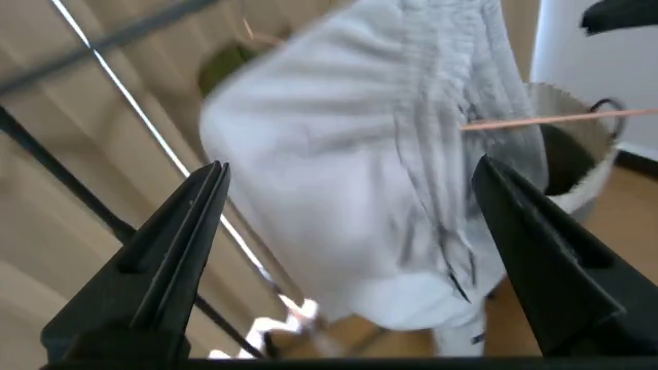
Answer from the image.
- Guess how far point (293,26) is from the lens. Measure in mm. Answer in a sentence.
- Seen from the camera, point (293,26) lies at a depth of 701 mm.
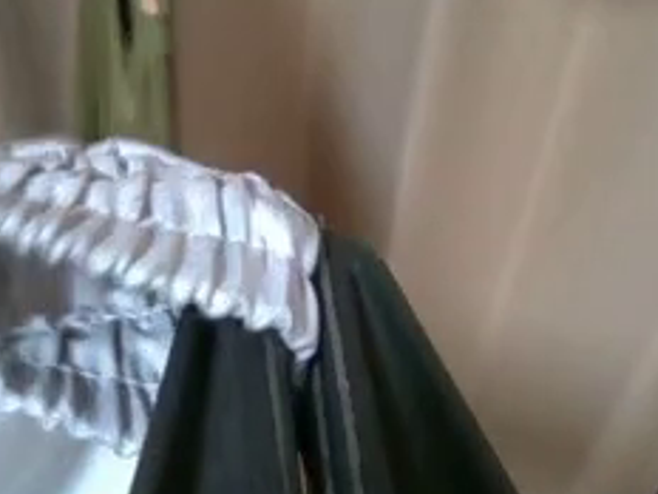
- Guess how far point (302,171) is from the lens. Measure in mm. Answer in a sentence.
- Seen from the camera, point (302,171) lies at a depth of 656 mm.
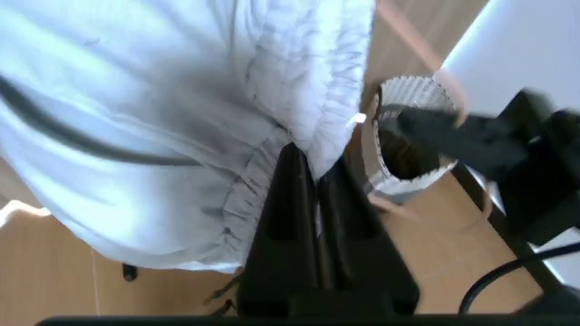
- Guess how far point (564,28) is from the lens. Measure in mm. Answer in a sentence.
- Seen from the camera, point (564,28) lies at a depth of 991 mm.
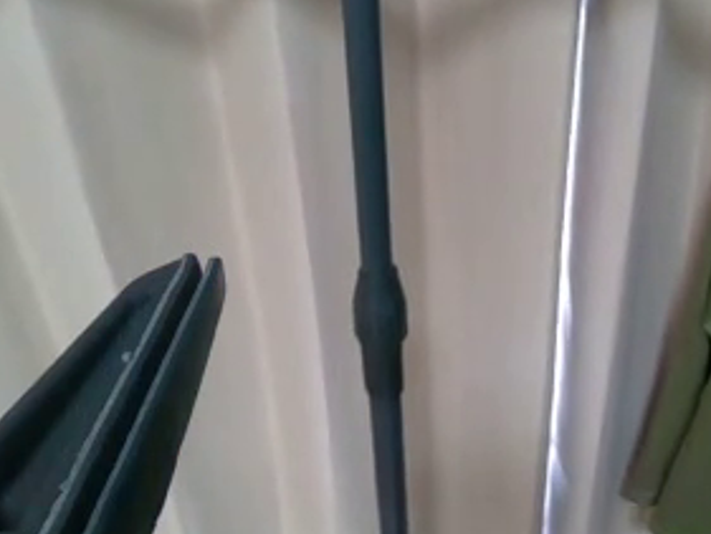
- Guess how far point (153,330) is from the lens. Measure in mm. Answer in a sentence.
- Seen from the camera, point (153,330) lies at a depth of 137 mm.
